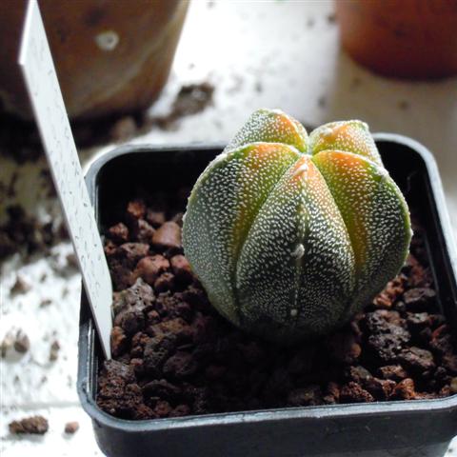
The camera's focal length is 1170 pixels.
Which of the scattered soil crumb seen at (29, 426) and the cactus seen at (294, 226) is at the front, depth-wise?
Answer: The cactus sits closer.
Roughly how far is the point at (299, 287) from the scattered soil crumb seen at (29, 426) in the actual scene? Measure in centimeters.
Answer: About 7.6 centimeters.
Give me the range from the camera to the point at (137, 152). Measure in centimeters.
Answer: It's roughly 22.1 centimeters from the lens.
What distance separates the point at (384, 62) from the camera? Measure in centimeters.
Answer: Around 30.5 centimeters.
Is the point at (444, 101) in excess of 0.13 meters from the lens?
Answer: yes
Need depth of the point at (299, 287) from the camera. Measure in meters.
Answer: I'd estimate 0.187 meters.
